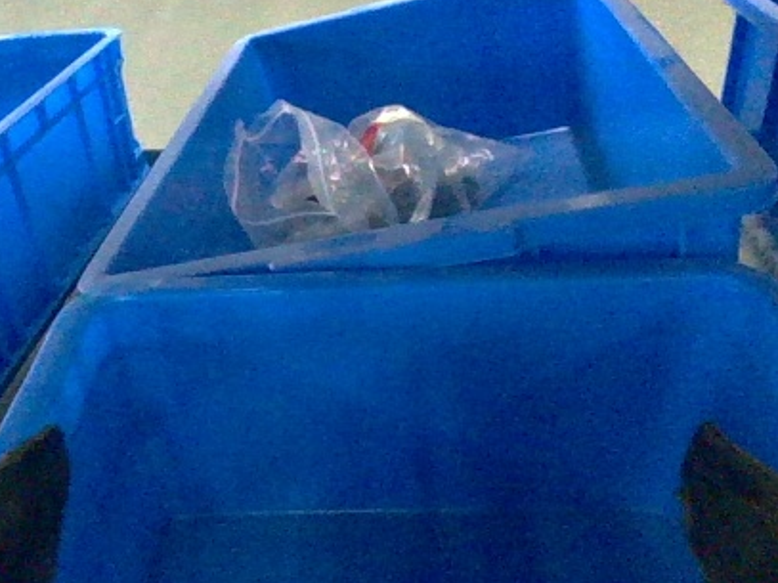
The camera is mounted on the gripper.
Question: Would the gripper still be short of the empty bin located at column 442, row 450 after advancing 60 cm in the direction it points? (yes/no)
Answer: No

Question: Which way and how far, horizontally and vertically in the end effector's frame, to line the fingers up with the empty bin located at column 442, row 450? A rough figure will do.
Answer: To center the empty bin located at column 442, row 450 on the tool axis, the gripper moves 6 cm to the right and 21 cm down.

